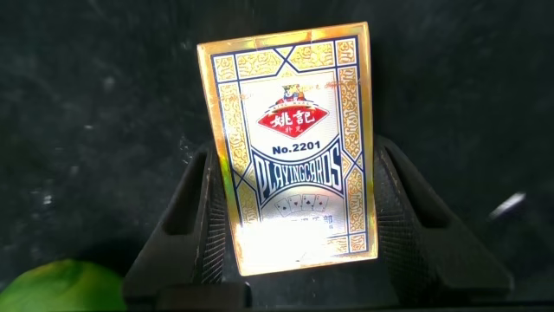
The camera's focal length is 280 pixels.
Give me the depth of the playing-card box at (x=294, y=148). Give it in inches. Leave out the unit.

4

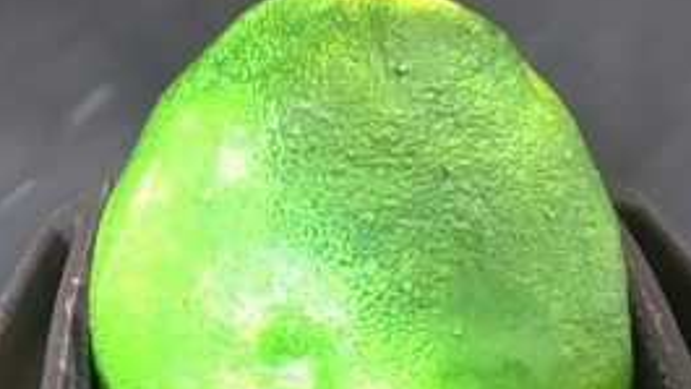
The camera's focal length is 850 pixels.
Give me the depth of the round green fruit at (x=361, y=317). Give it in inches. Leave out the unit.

3

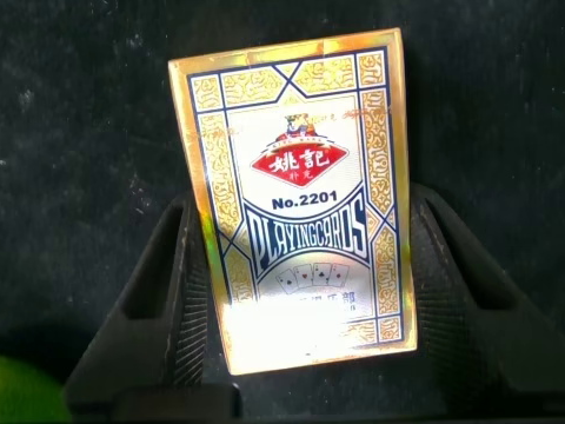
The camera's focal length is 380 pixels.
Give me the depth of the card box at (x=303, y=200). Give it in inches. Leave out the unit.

4

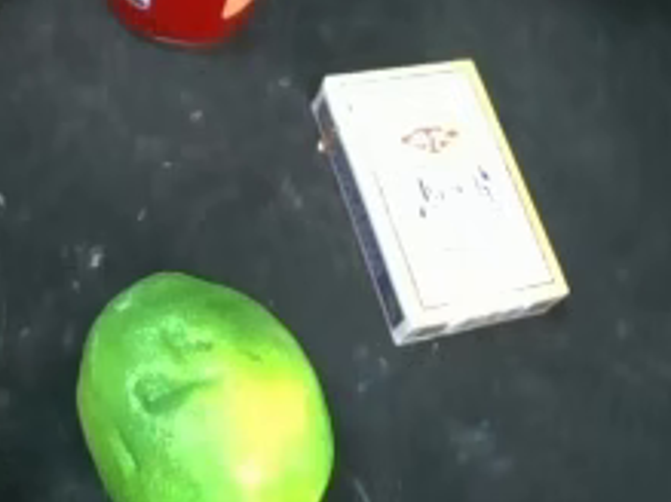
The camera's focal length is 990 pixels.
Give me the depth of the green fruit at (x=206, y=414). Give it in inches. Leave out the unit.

10

